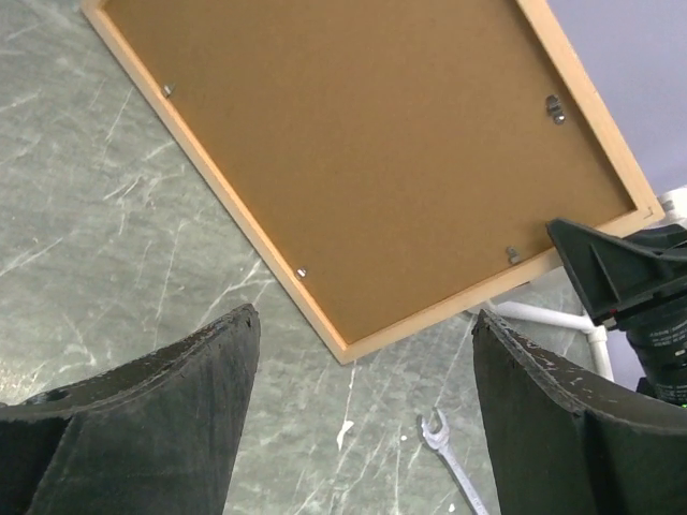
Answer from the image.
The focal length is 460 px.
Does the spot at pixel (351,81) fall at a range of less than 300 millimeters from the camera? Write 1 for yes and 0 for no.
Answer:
0
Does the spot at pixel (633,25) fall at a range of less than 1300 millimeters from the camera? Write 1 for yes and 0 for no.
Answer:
1
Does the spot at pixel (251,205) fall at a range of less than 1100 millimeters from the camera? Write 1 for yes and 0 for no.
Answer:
1
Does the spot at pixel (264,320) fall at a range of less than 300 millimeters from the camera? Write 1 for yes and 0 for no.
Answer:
0
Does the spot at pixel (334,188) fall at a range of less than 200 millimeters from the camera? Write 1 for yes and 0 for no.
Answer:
0
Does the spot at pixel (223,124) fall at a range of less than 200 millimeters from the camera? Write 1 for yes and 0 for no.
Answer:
0
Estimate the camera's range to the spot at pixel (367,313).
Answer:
Somewhere near 464 millimeters.
